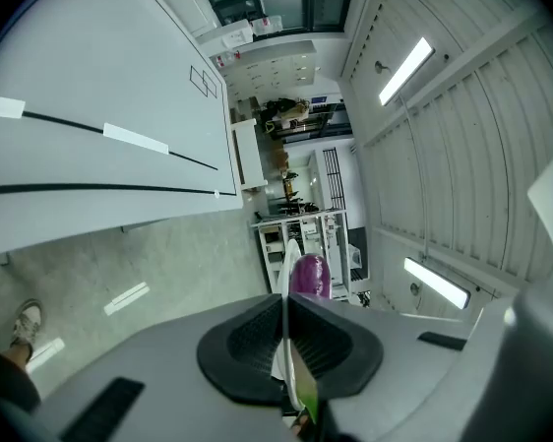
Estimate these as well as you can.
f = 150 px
Measured from the camera, the spot at x=155, y=141 is 0.20 m away.
The real-world distance between the spot at x=373, y=165 and the spot at x=153, y=263 is approximately 4.02 m.
From where the picture was taken, the spot at x=240, y=287 is about 2.00 m away.
The range from the camera to the spot at x=371, y=151 is 2.83 m.
Of the spot at x=153, y=263 and the spot at x=373, y=165, the camera is farther from the spot at x=373, y=165.
The spot at x=399, y=137 has a depth from the camera of 1.81 m.
The range from the camera to the spot at x=319, y=238 is 3.04 m.
